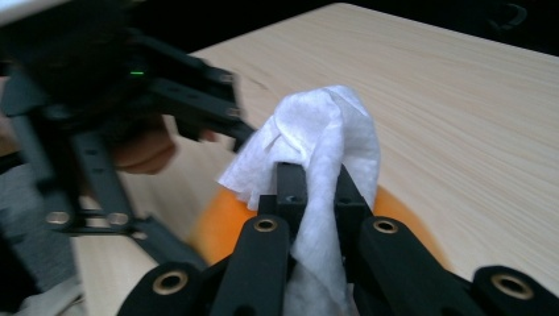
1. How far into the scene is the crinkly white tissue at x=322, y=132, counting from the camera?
I'd say 9.3 centimeters.
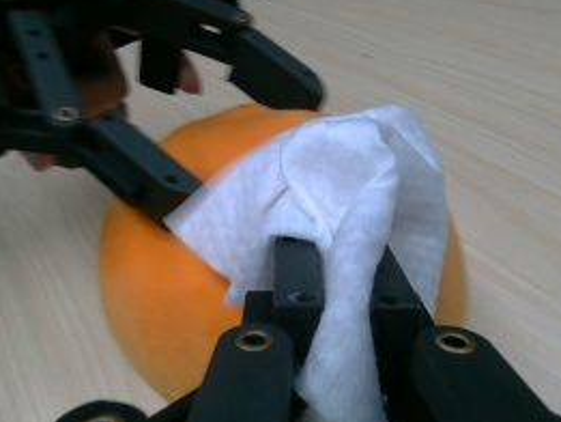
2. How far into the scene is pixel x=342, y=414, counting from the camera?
I'd say 6.8 centimeters.
